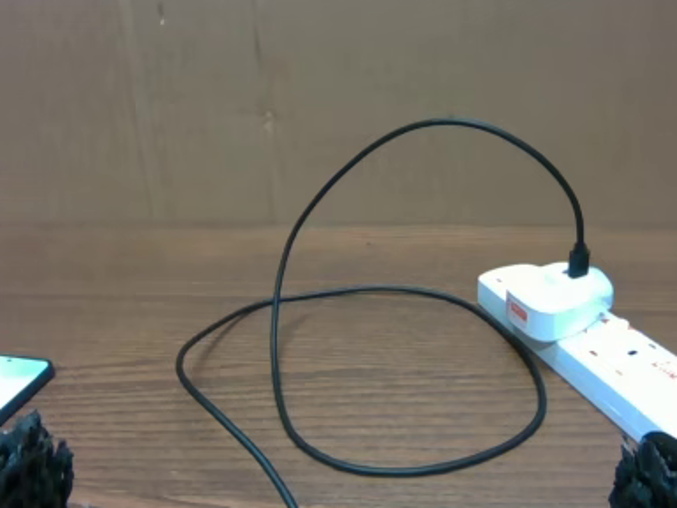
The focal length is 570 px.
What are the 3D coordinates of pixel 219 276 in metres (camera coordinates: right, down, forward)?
(-0.113, 0.021, 0.550)

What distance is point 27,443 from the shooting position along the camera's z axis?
3.30 inches

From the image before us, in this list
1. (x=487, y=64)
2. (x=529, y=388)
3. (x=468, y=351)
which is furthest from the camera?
(x=487, y=64)

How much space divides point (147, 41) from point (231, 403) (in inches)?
15.70

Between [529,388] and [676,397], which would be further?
[529,388]

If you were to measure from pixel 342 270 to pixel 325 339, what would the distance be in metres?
0.114

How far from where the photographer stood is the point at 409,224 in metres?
0.630

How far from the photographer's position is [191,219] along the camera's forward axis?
2.207 ft

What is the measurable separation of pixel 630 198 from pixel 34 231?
667 mm

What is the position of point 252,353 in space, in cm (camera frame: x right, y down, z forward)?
(-6.4, 7.5, 43.4)

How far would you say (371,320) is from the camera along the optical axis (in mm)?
466

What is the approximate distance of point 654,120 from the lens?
1.793 ft

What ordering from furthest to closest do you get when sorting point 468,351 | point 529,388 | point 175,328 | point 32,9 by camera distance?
point 32,9 → point 175,328 → point 468,351 → point 529,388

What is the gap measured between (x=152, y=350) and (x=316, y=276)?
0.162 m

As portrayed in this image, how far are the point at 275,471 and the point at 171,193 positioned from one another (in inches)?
17.08

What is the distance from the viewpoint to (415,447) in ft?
1.112

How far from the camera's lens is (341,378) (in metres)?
0.401

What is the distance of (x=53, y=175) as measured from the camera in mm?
676

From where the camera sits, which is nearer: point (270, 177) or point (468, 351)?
point (468, 351)

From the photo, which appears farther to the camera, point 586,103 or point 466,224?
point 466,224

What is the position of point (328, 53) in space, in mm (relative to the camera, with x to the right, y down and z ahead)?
(-9, -199, 568)

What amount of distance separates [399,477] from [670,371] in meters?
0.180

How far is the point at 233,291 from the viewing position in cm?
52.0
